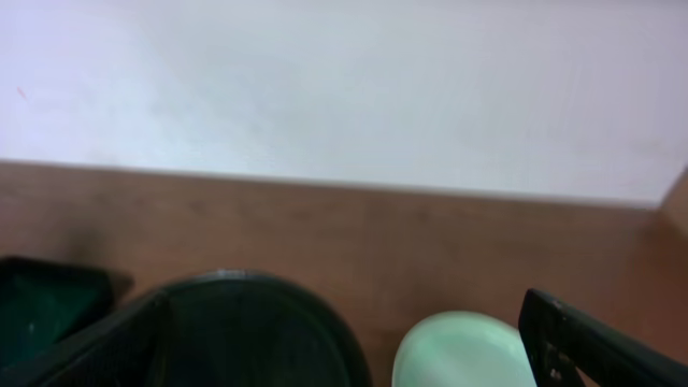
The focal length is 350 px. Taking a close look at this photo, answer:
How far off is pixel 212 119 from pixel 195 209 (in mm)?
173

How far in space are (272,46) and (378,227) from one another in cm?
35.3

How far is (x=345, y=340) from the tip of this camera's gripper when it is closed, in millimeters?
358

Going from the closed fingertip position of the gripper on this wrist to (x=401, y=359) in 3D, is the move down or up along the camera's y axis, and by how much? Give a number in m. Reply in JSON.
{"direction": "down", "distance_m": 0.151}

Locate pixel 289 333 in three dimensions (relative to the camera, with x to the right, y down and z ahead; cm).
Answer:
(-6.5, 18.0, 44.1)

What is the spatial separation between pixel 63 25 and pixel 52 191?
320mm

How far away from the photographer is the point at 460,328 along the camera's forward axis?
432 millimetres

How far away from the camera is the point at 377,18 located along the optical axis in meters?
0.532

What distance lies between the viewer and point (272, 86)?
2.014 feet

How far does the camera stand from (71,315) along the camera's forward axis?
45.9cm

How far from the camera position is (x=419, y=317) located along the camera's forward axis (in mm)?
467

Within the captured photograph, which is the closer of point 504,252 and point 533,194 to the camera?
point 504,252

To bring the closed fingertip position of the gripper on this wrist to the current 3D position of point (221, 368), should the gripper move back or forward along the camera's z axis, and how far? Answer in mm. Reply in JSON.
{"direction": "forward", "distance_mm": 309}

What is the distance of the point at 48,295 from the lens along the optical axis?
1.598 ft

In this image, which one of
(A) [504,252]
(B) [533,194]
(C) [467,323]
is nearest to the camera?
(C) [467,323]

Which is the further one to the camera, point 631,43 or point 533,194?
point 533,194

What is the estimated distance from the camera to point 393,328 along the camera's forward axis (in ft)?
1.486

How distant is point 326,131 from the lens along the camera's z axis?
652 millimetres

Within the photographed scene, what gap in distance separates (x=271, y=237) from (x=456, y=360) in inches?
13.15

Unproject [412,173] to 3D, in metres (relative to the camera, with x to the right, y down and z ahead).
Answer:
(0.139, -0.036, 0.682)

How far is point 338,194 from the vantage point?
689 millimetres

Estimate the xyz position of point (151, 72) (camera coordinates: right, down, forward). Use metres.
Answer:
(-0.343, -0.216, 0.626)

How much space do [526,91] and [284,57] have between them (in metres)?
0.403

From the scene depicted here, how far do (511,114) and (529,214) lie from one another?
18.9 cm

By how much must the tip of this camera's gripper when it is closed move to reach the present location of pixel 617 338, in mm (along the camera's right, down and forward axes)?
(54, -7, -28)

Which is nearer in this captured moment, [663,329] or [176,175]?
[663,329]

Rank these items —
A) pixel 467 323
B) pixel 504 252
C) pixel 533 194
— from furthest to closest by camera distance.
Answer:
pixel 533 194, pixel 504 252, pixel 467 323
